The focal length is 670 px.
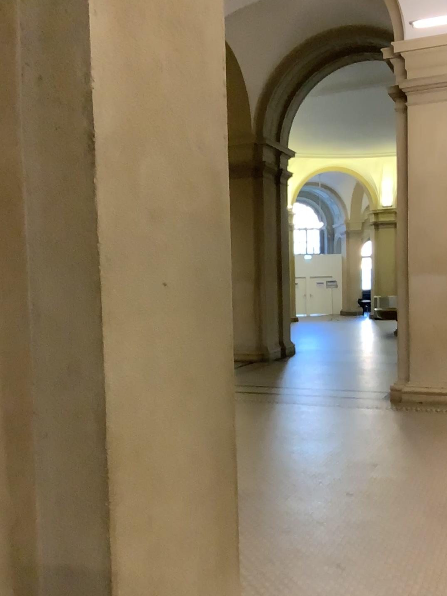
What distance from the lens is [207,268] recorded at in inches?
69.7

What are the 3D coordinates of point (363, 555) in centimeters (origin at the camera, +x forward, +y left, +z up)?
(388, -82, -151)

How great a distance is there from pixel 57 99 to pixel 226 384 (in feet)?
2.88

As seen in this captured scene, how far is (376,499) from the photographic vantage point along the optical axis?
479 centimetres

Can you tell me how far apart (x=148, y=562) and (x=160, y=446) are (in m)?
0.26

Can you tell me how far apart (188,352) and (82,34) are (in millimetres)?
771

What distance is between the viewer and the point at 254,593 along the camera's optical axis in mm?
3414

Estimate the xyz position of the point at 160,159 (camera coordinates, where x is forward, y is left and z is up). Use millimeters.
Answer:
(1588, 147, 326)

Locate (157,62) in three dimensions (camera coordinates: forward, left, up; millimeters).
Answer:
(1589, 154, 551)

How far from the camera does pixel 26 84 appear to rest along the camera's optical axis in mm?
1395

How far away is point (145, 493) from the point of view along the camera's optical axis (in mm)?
1502

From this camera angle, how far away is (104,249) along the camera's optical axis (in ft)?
4.47

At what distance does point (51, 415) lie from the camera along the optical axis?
55.5 inches

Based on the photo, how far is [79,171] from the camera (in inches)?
53.5

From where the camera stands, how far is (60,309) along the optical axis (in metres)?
1.39

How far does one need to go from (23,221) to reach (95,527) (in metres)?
0.65
